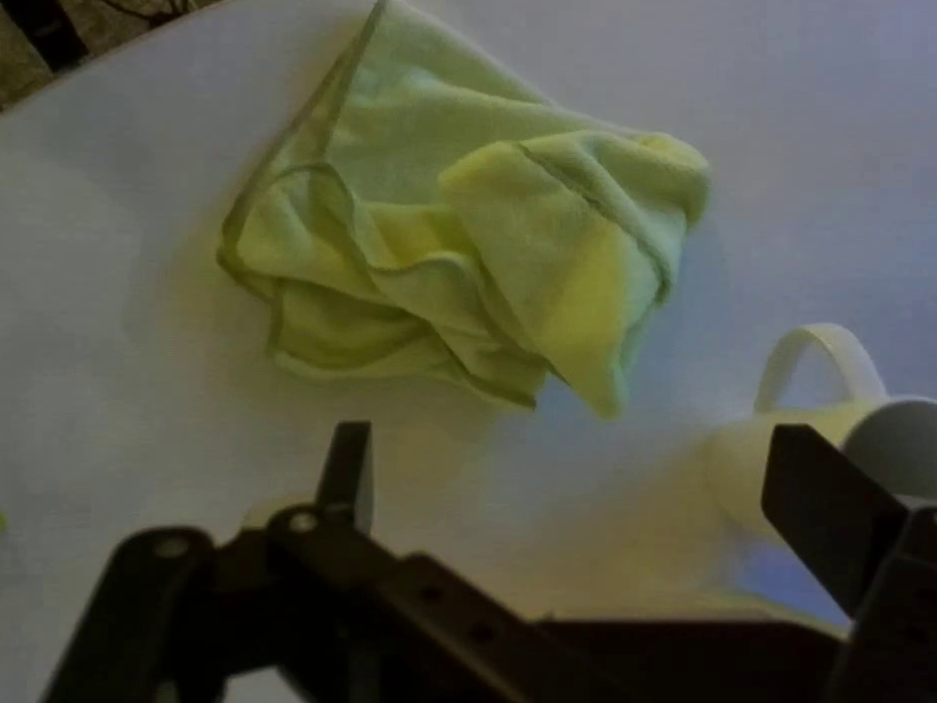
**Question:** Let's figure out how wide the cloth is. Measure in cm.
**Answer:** 19.5 cm

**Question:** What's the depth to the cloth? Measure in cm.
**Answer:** 34.1 cm

